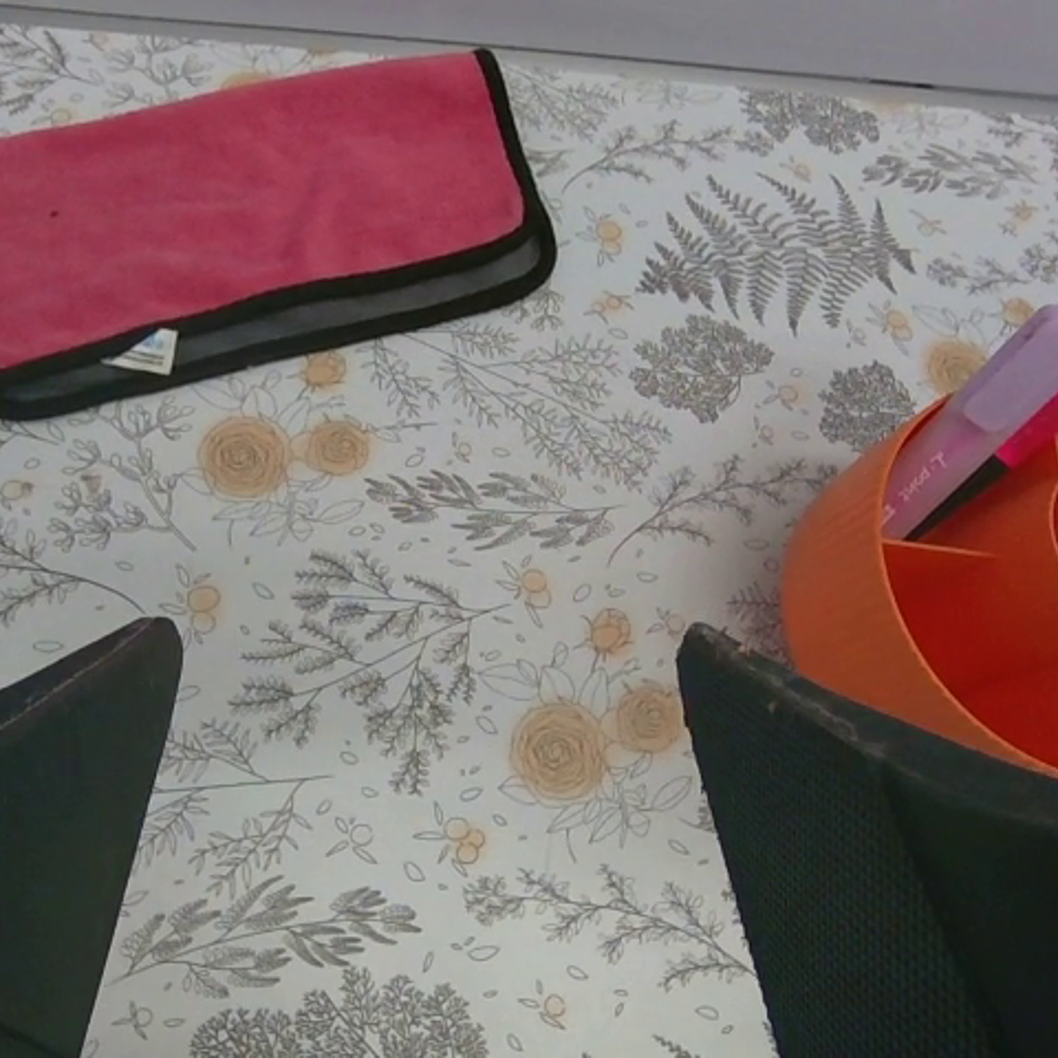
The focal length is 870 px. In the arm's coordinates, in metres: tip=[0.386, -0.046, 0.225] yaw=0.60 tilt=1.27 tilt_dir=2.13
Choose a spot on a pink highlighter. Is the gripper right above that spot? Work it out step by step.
Pink highlighter: at (1056, 342)
Where the gripper would land: (358, 779)
Error right in the image: about 0.218 m
Error up in the image: about 0.128 m
Image right, in the arm's axes = (cos(yaw), sin(yaw)) = (cos(0.60), sin(0.60)) = (0.825, 0.565)
Image up, in the arm's axes = (-sin(yaw), cos(yaw)) = (-0.565, 0.825)
Move = error right * image right + error up * image up = 0.218 * (0.825, 0.565) + 0.128 * (-0.565, 0.825) = (0.108, 0.229) m
Target = tip + move = (0.386, -0.046) + (0.108, 0.229) = (0.494, 0.183) m
Length of the move = sqrt(0.108^2 + 0.229^2) = 0.253 m
Lined up (within 0.02 m)? 0.253 >= 0.02, so no
